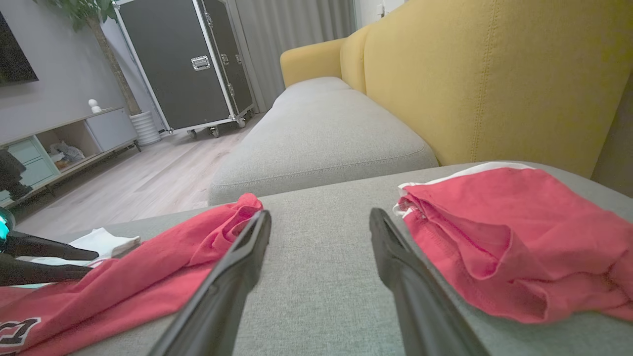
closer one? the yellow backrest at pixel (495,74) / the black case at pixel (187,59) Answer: the yellow backrest
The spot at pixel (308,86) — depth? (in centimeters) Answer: approximately 189 cm
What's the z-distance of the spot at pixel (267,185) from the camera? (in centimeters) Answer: approximately 55 cm
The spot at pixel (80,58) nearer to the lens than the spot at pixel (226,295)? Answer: nope
